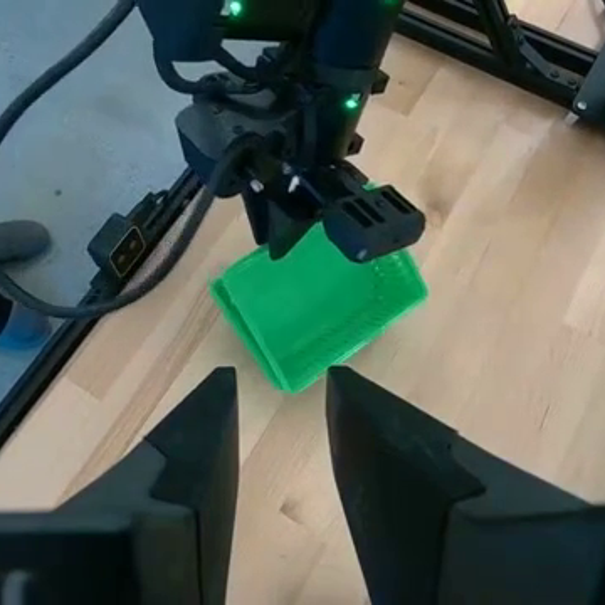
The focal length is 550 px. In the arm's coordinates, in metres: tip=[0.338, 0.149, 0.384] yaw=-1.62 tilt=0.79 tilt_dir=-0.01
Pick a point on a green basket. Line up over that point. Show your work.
Green basket: at (310, 303)
Going straight down, the gripper lands at: (264, 512)
Offset right in the image: about 0.043 m
Offset up in the image: about 0.174 m
Image right, in the arm's axes = (cos(yaw), sin(yaw)) = (cos(-1.62), sin(-1.62)) = (-0.049, -0.999)
Image up, in the arm's axes = (-sin(yaw), cos(yaw)) = (0.999, -0.049)
Move = offset right * image right + offset up * image up = 0.043 * (-0.049, -0.999) + 0.174 * (0.999, -0.049) = (0.172, -0.051) m
New position = tip + move = (0.338, 0.149) + (0.172, -0.051) = (0.510, 0.098) m
Length of the move = sqrt(0.172^2 + (-0.051)^2) = 0.179 m
Lined up already (within 0.02 m)? 0.179 >= 0.02, so no
